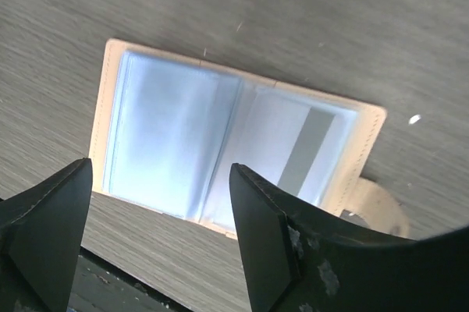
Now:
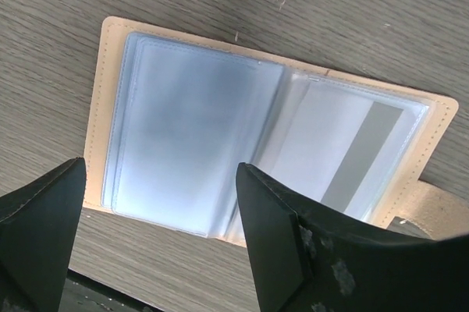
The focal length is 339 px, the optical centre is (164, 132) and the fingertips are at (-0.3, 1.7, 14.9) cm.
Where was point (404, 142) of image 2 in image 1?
[341, 143]
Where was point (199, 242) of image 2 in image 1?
[180, 224]
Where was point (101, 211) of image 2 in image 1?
[102, 194]
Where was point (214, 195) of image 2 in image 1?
[189, 184]
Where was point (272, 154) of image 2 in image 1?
[233, 150]
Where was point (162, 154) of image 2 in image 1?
[149, 148]
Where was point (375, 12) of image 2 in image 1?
[311, 33]
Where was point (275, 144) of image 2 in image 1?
[234, 142]
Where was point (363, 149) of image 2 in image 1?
[307, 148]
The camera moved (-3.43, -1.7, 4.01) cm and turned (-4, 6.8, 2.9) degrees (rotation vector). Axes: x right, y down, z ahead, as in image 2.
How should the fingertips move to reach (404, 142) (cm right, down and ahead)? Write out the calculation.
In image 1: (341, 143)
Lens distortion: small
With the camera's turn undone = (341, 143) rotated by (4, -6.8, -2.9) degrees = (292, 112)
Disparity in x = 292 - 404 = -112 px
Pixels from centre = 292 - 164 = 128 px
Depth = (focal length * move right - pixels from centre * move ahead) / disparity = (339 * (-3.43) - 128 * 4.01) / (-112) = (-1162.77 - 513.28) / (-112) = -1676.05 / (-112) = 15.0 cm
Right of the camera ~ 10.8 cm
Down from the camera ~ 0.4 cm
Offset = (right, down, depth) - fingertips = (10.8, 0.4, 15.0) - (-0.3, 1.7, 14.9) = (11.1, -1.3, 0.1) cm
If I closed now, would that point be between the fingertips? no
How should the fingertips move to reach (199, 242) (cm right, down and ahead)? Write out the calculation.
In image 1: (180, 224)
Lens distortion: small
With the camera's turn undone = (180, 224) rotated by (4, -6.8, -2.9) degrees = (144, 199)
Disparity in x = 144 - 199 = -55 px
Pixels from centre = 144 - 164 = -20 px
Depth = (focal length * move right - pixels from centre * move ahead) / disparity = (339 * (-3.43) - (-20) * 4.01) / (-55) = (-1162.77 - (-80.2)) / (-55) = -1082.57 / (-55) = 19.7 cm
Right of the camera = (x - centre x) * depth / focal length = (199 - 164) * 19.7 / 339 = 2.0 cm
Down from the camera = (y - centre y) * depth / focal length = (242 - 132) * 19.7 / 339 = 6.4 cm
Offset = (right, down, depth) - fingertips = (2.0, 6.4, 19.7) - (-0.3, 1.7, 14.9) = (2.3, 4.7, 4.8) cm
If I closed now, would that point be between the fingertips? no
